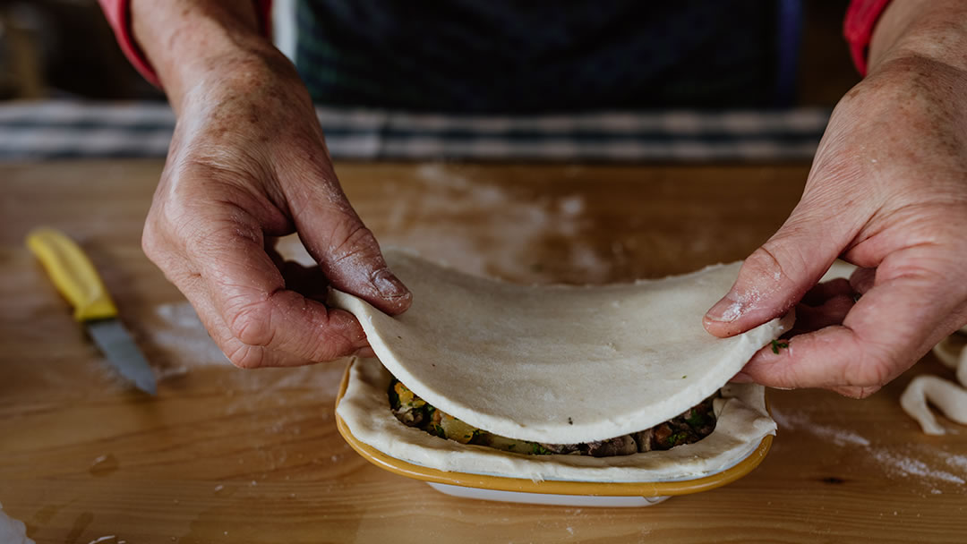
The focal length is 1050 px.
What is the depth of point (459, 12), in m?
0.817
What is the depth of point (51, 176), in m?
0.770
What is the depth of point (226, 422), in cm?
53.6
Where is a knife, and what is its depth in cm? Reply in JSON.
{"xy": [91, 302], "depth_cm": 59.9}
